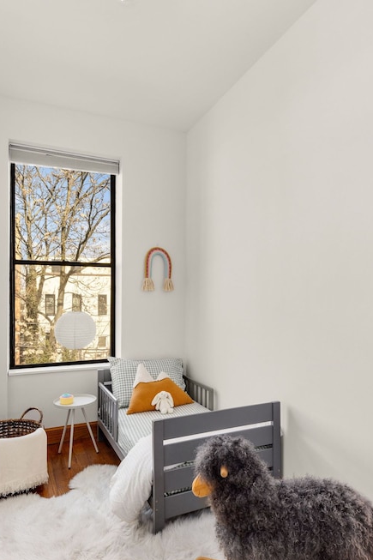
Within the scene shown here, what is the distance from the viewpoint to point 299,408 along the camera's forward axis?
2.14 metres

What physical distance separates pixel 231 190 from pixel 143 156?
1.03 m

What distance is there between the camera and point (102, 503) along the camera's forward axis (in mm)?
2212

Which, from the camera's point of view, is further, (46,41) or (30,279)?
(30,279)

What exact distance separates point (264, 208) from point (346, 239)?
729 mm

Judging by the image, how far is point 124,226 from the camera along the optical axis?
11.3 ft

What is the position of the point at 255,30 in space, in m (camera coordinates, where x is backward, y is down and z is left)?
(-2.34, -1.41, -0.39)

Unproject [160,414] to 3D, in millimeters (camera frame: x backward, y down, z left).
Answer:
(-2797, 950, 180)

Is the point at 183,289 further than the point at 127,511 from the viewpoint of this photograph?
Yes

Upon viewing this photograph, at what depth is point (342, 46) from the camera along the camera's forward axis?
1.93 m

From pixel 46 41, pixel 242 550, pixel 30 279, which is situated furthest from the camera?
pixel 30 279

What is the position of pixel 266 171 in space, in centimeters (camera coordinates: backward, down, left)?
(-250, -67, -49)

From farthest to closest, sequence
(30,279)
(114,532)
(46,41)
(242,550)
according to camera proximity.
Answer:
(30,279)
(46,41)
(114,532)
(242,550)

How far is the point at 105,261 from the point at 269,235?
172 cm

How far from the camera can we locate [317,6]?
209cm

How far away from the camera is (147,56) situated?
2600mm

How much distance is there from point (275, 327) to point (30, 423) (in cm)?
180

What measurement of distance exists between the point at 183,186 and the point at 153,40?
4.51 ft

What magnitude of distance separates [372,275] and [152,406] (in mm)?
1804

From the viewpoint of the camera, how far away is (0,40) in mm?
2446

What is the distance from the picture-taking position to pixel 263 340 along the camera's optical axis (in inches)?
97.5

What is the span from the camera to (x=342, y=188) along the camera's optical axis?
192 cm

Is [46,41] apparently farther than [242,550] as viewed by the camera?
Yes
